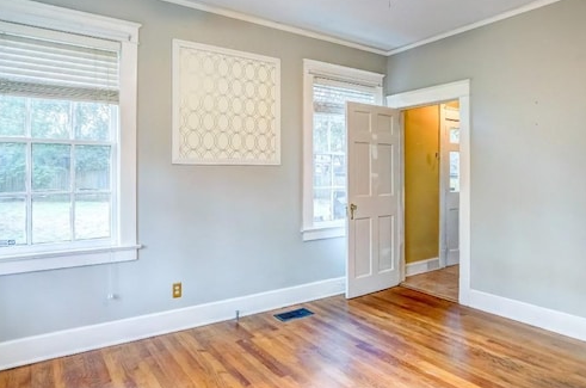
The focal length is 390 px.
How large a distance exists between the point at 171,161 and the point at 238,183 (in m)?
0.62

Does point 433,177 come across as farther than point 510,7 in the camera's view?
Yes

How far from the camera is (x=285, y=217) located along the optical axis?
12.7 feet

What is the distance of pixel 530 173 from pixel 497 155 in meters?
0.34

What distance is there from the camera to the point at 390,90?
4589 mm

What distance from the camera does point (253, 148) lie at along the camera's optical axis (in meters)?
3.62

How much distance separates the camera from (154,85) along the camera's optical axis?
313 centimetres

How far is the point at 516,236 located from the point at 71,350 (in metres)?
3.66

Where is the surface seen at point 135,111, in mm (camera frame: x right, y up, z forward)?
(-1207, 633, 3047)

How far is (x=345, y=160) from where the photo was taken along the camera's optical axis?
3977 mm

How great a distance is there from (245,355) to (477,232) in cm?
242

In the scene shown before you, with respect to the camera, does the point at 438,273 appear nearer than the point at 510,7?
No

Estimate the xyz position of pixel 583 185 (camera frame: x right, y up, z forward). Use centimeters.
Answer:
(223, 6, 298)

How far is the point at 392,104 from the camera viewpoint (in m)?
4.53

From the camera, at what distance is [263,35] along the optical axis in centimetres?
366

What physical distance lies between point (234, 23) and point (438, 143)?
3126mm

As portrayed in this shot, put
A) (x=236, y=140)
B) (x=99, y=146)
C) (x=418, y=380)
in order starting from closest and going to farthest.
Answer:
(x=418, y=380)
(x=99, y=146)
(x=236, y=140)

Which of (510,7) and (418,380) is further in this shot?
(510,7)

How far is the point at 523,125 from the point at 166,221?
3125mm

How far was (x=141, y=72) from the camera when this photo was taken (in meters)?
3.07

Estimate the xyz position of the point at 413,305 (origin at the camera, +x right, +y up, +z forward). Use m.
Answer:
(1.18, -1.09, 3.86)

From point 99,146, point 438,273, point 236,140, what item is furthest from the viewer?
point 438,273

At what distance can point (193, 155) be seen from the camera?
3320 millimetres
